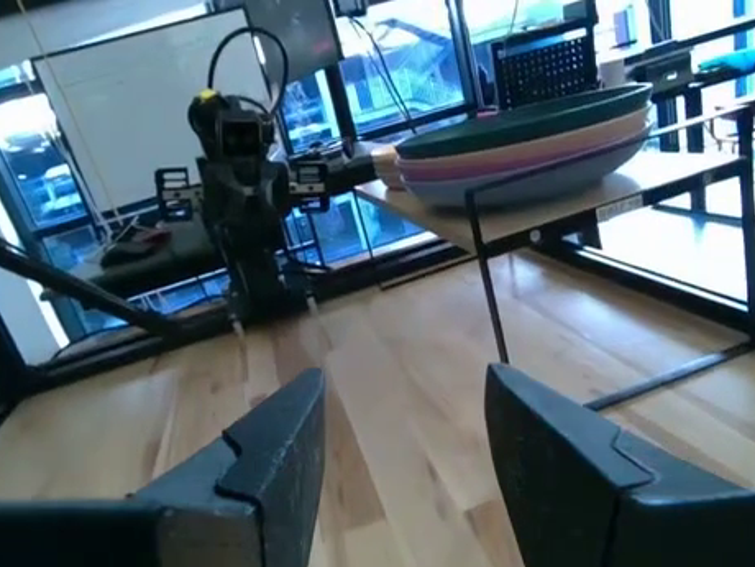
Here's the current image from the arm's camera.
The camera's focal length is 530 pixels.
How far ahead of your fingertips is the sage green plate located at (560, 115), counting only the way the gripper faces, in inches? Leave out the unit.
9.9
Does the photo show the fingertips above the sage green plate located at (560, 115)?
no
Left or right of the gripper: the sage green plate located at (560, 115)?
right
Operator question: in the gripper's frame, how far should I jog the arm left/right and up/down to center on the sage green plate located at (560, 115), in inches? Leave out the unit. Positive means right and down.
[4.6, -1.8]
